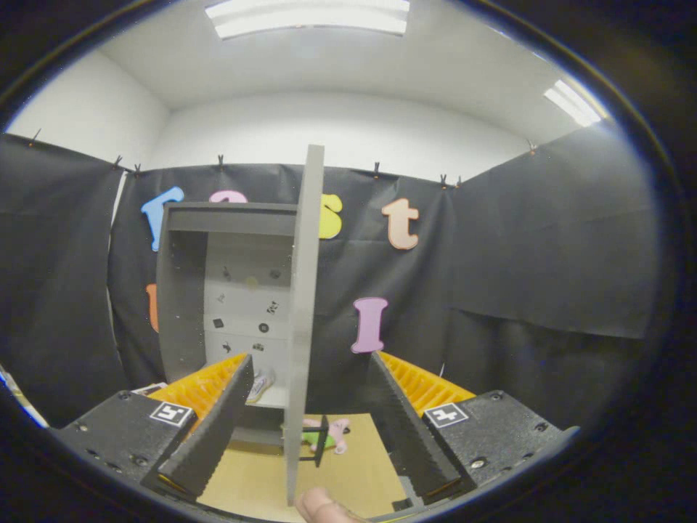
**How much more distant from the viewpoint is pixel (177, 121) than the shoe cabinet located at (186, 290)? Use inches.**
18.6 in

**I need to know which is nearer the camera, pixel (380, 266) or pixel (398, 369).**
pixel (398, 369)

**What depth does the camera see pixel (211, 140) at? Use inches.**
43.5 in

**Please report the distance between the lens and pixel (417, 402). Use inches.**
3.5 in

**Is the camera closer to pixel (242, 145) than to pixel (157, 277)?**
no

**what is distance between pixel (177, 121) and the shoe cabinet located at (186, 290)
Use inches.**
63.4 in

